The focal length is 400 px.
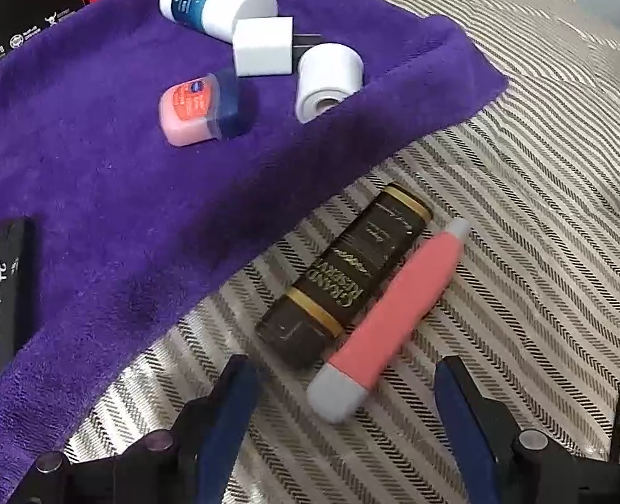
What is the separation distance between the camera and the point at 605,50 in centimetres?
24.3

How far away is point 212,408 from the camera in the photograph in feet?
0.29

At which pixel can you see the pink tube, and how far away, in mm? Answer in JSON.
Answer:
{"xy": [391, 319], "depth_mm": 121}

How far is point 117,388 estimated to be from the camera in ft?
0.39

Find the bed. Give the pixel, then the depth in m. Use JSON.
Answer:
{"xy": [577, 266], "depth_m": 0.139}

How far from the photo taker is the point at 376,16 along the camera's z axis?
0.18 meters

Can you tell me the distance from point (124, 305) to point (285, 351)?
51 mm

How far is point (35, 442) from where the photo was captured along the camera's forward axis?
0.316 ft

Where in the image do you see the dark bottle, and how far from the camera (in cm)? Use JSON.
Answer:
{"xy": [346, 276], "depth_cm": 12.9}

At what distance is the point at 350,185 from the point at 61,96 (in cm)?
18.6

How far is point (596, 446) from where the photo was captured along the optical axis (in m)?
0.10

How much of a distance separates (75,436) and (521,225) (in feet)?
0.64

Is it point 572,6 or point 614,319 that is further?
point 572,6

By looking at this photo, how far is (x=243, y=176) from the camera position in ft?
0.38

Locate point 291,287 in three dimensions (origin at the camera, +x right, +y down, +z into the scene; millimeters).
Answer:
(-6, 12, 129)

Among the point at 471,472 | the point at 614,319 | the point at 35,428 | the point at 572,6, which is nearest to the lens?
the point at 471,472

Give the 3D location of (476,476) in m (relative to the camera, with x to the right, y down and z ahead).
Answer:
(0.036, 0.049, 0.070)

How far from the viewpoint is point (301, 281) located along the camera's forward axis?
0.425 feet

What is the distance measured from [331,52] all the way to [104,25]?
0.17 m

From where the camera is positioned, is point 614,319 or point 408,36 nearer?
point 614,319
